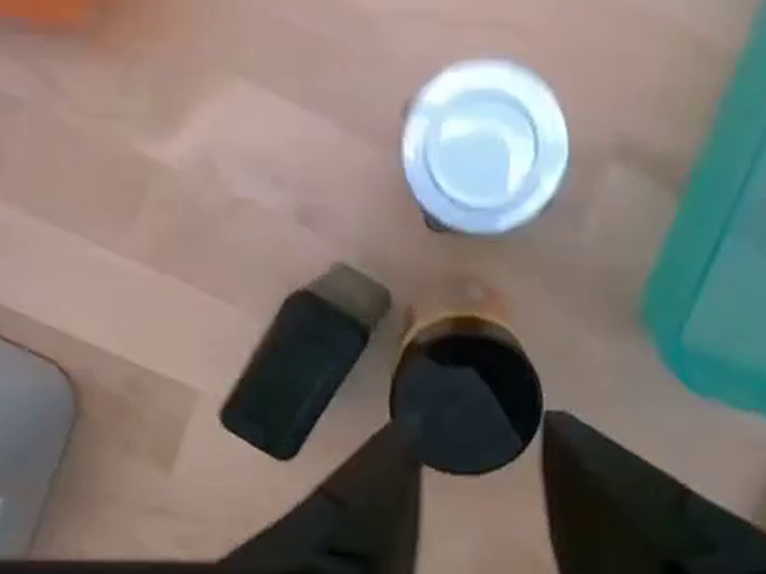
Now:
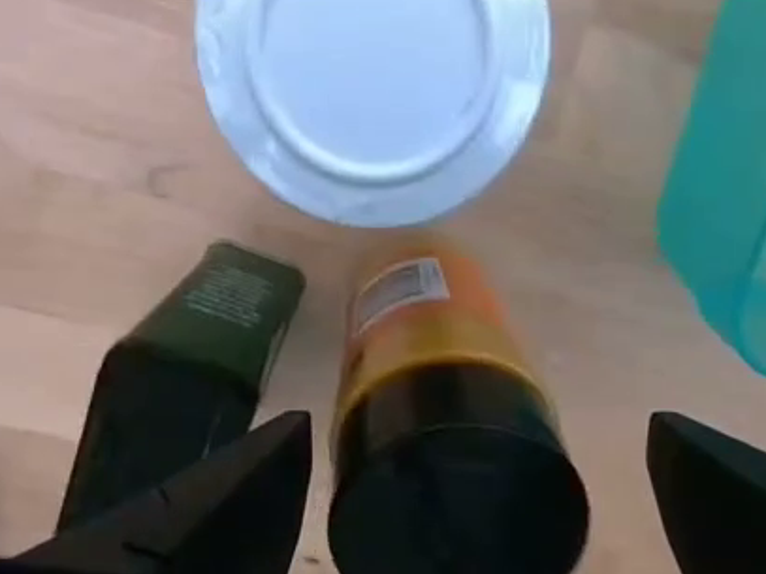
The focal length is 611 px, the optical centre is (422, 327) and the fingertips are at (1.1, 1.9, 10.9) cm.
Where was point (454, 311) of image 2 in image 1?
[484, 305]
